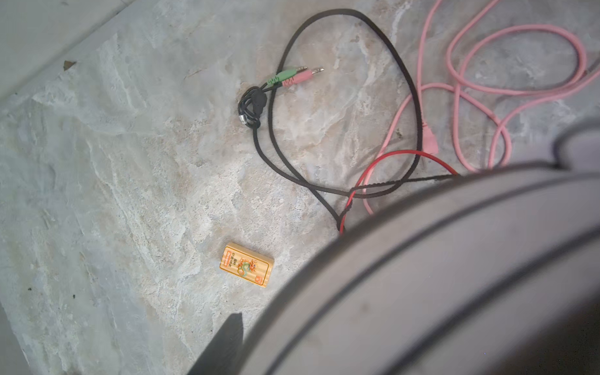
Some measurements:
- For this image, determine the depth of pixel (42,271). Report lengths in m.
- 0.283 m
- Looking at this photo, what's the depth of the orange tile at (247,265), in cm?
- 24.6 cm
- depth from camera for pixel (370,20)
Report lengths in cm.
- 24.7 cm
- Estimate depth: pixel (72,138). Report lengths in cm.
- 27.8 cm
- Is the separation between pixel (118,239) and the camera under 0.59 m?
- Yes
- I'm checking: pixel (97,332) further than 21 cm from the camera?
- Yes
